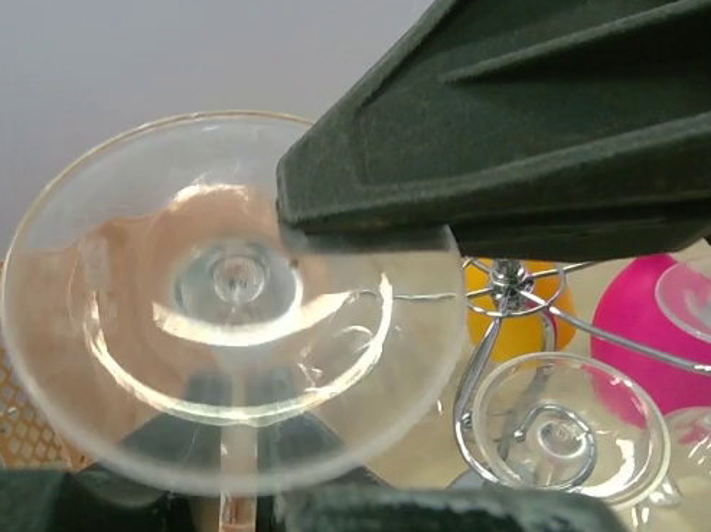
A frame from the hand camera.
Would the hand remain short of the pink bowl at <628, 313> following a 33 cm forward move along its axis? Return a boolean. false
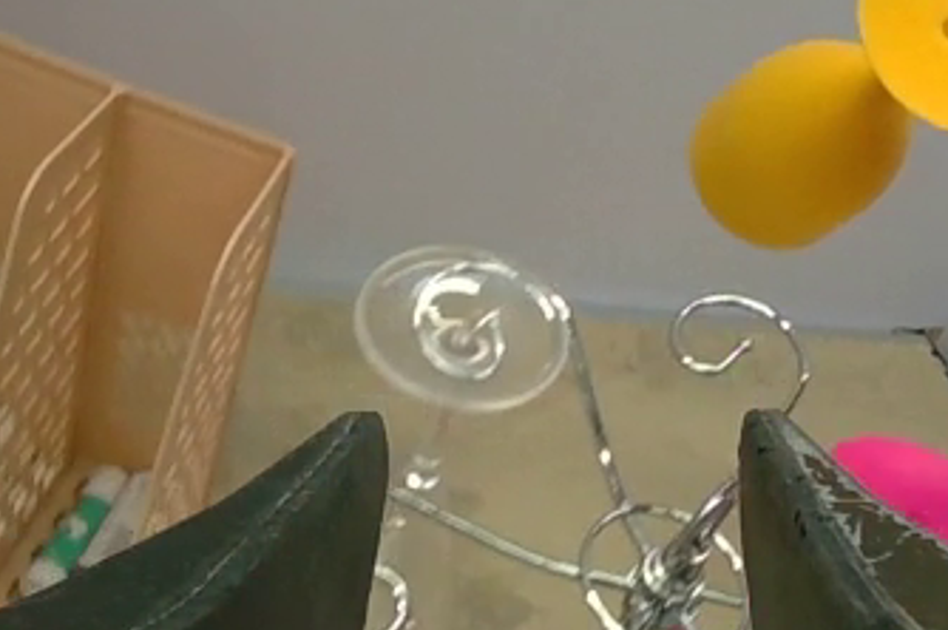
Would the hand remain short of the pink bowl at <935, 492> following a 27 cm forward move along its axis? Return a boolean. false
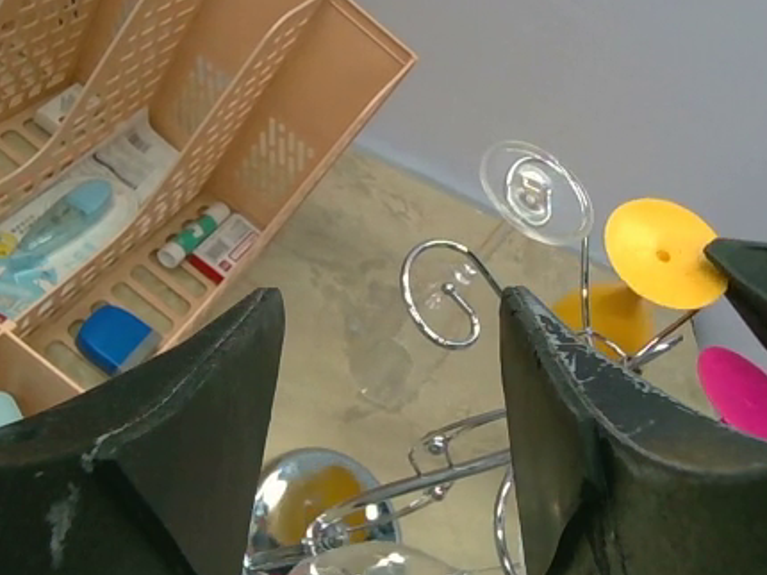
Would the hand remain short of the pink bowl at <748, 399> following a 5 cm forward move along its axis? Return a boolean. true
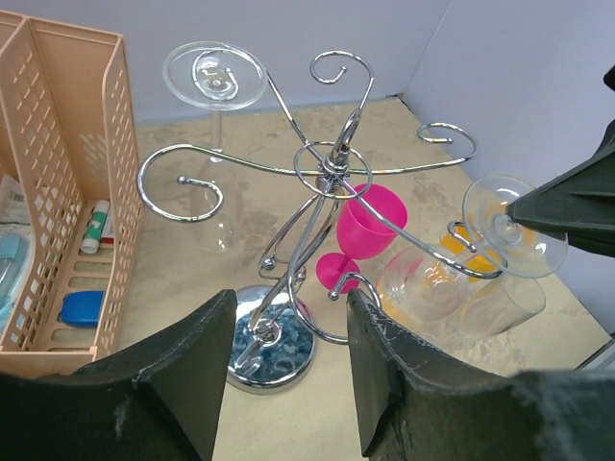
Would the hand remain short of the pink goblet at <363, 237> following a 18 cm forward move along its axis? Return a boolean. true
